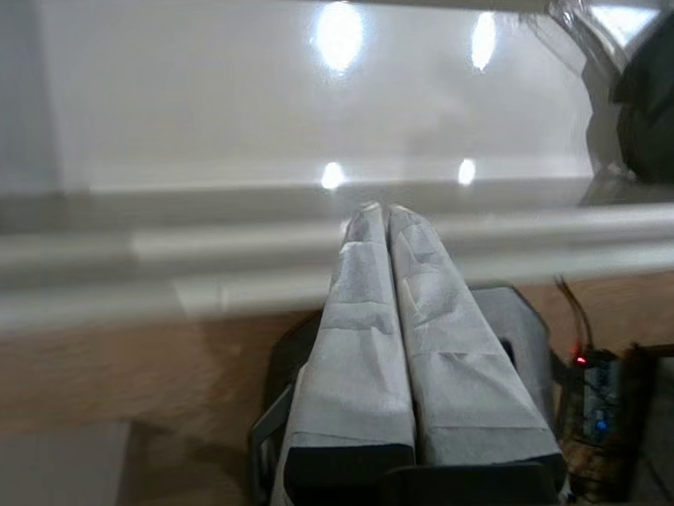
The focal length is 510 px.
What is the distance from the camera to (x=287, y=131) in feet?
1.650

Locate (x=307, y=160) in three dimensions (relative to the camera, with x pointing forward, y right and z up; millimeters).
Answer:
(515, -30, 94)

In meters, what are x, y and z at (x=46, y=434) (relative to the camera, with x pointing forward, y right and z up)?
(0.885, -0.508, -0.317)

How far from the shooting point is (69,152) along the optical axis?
46.2 cm

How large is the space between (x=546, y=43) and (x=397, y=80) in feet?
0.580

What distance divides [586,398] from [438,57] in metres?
0.980

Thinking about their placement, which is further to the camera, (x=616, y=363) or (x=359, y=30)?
(x=616, y=363)

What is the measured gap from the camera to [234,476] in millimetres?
1004

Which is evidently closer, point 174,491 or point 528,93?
point 528,93

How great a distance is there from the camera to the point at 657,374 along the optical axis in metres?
1.171

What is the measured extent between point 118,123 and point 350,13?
243 millimetres

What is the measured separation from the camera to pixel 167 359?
36.70 inches

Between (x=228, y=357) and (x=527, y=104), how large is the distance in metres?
0.684

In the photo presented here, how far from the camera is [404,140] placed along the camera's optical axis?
535 millimetres

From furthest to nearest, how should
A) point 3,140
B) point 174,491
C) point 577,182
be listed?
point 174,491 > point 577,182 > point 3,140

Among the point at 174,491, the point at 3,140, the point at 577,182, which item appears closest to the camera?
the point at 3,140

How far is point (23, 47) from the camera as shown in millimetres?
430

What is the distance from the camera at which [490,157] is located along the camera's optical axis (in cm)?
56.2

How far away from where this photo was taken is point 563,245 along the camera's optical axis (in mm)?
384

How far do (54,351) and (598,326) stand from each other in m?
1.146

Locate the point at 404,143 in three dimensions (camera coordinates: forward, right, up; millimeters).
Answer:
(536, 72, 116)

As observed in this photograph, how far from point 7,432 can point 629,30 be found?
1095mm
